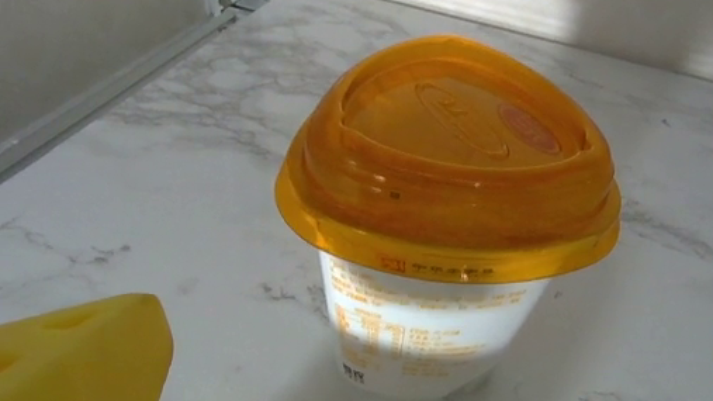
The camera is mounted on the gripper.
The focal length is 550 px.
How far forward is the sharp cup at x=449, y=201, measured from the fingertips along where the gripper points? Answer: Something like 4.6 centimetres.
